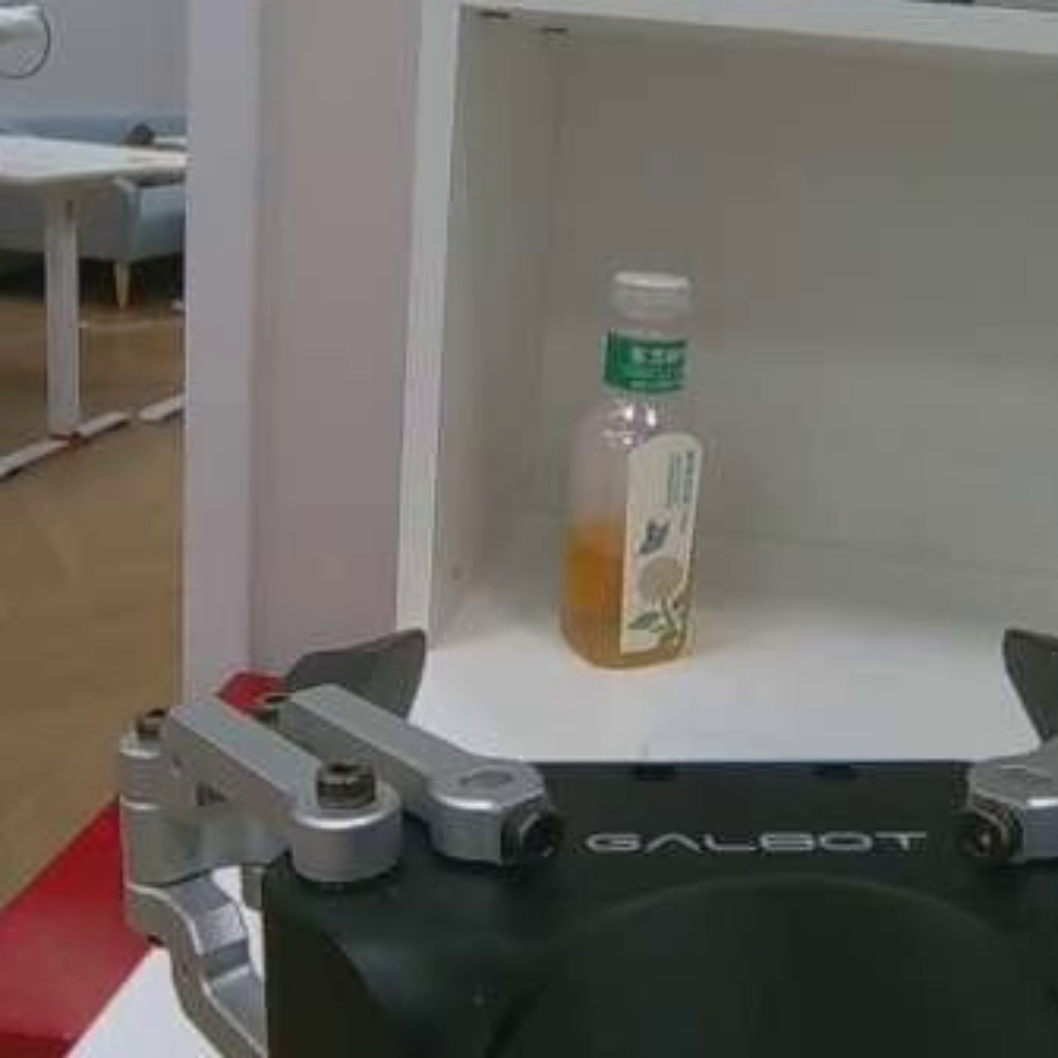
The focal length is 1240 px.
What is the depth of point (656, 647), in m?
0.655
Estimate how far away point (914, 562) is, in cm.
84.3
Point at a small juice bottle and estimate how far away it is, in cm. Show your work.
Location: (631, 508)
Edge pixels: (621, 667), (648, 274)
Apparent size = √((648 - 621)² + (667 - 274)²) = 394 px
Physical size ≈ 20.5 cm
Depth = focal length × physical size / apparent size = 1240 × 20.5 / 394 = 64.5 cm
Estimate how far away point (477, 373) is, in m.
0.691
